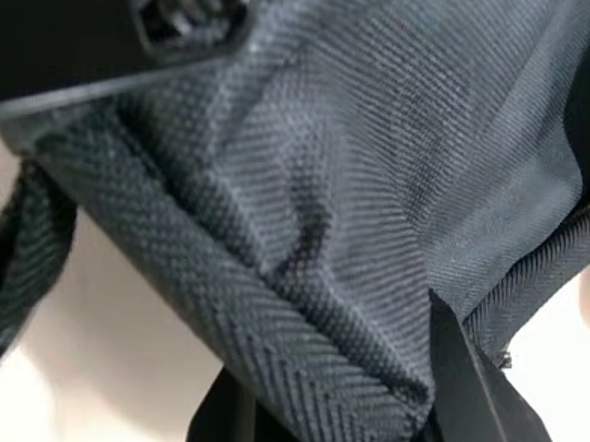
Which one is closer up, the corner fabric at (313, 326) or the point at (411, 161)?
The corner fabric at (313, 326).
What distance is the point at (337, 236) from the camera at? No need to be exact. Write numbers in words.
Six centimetres.
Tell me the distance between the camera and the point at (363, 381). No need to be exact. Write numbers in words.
Six centimetres.
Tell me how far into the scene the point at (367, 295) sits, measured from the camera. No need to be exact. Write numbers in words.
Six centimetres.
